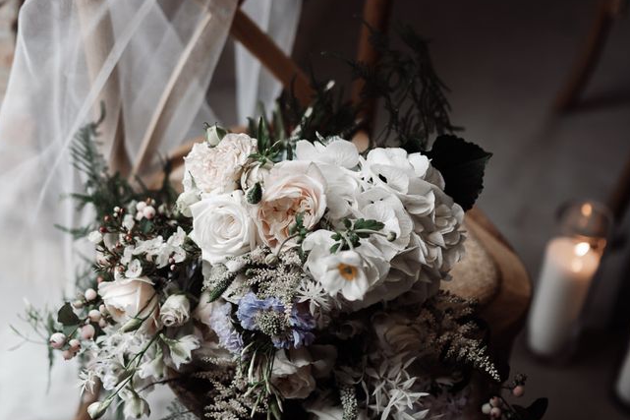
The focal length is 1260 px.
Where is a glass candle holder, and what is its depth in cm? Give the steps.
Position in the image: (567, 275)
Edge pixels: (542, 356), (593, 201)
Size in the image = √((593 - 542)² + (356 - 201)²) = 163 px
Physical size ≈ 21.5 cm
Distance = focal length × physical size / size in the image = 1260 × 21.5 / 163 = 166.2 cm
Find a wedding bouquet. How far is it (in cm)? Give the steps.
Position in the image: (290, 306)
Edge pixels: (50, 349), (463, 255)
Size in the image = √((463 - 50)² + (349 - 255)²) = 424 px
Physical size ≈ 35.7 cm
Distance = focal length × physical size / size in the image = 1260 × 35.7 / 424 = 106.1 cm
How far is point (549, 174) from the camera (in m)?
2.062
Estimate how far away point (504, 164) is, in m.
2.067
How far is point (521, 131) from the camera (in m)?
2.147
